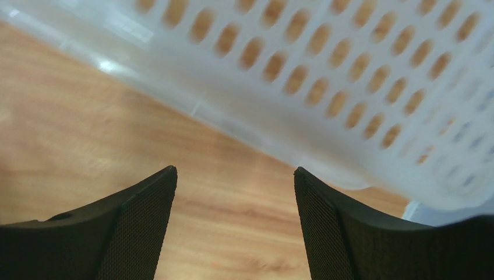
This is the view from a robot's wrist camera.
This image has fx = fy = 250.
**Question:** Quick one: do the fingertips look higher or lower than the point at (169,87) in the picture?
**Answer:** In the picture, the fingertips appear lower than the point at (169,87).

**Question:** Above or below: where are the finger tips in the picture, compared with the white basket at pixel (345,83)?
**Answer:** In the picture, the finger tips are below the white basket at pixel (345,83).

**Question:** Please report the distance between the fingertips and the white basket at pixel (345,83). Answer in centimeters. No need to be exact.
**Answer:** About 12 centimetres from the white basket at pixel (345,83).

